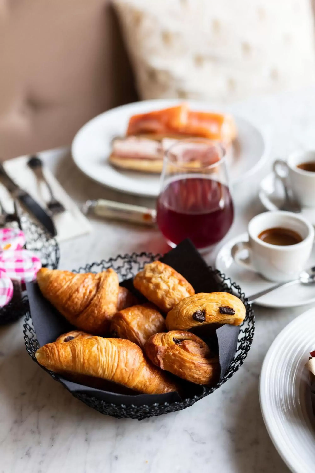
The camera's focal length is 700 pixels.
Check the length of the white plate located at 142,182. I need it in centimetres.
26.0 centimetres
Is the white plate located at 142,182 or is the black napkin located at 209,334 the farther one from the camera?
the white plate
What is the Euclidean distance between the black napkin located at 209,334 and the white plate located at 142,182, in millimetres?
336 millimetres
